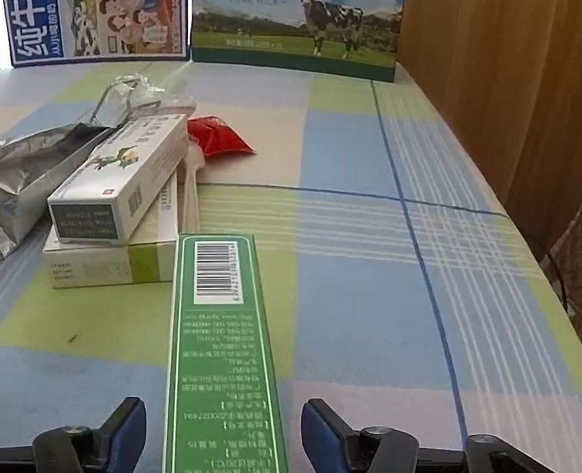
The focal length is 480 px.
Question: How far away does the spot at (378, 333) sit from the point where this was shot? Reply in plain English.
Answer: The spot at (378, 333) sits about 23.0 centimetres away.

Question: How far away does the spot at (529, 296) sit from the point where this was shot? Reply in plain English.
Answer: The spot at (529, 296) sits about 26.8 centimetres away.

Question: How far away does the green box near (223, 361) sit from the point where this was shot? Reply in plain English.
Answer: The green box near (223, 361) sits about 11.5 centimetres away.

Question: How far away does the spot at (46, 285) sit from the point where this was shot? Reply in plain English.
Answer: The spot at (46, 285) sits about 23.5 centimetres away.

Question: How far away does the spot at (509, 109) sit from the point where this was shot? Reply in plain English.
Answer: The spot at (509, 109) sits about 76.6 centimetres away.

